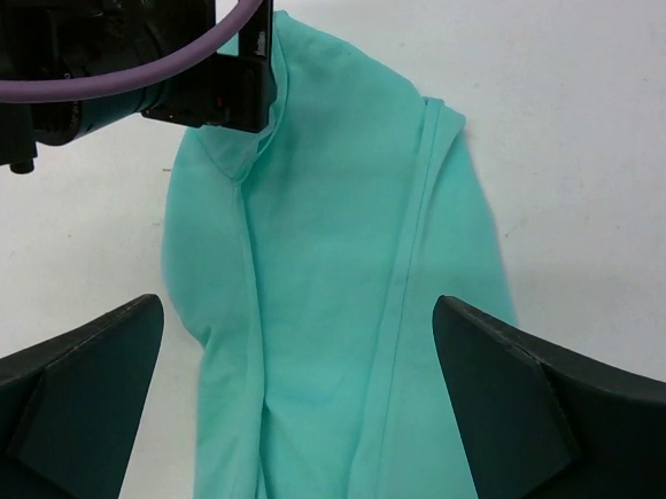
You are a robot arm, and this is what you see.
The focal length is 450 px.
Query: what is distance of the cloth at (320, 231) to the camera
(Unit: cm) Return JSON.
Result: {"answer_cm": 38.4}
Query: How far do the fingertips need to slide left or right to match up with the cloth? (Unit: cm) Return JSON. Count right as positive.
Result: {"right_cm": 2.3}
